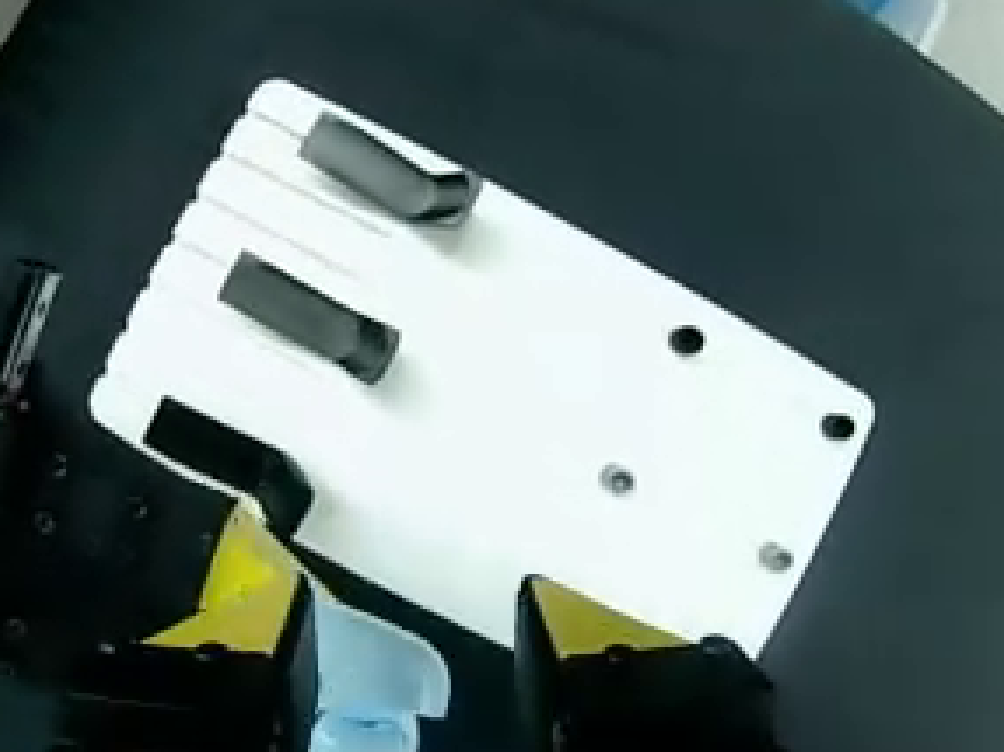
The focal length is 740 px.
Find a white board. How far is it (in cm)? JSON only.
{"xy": [536, 438], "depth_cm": 27.7}
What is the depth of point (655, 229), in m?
0.29
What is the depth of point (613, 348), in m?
0.28
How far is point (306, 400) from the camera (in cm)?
28.0
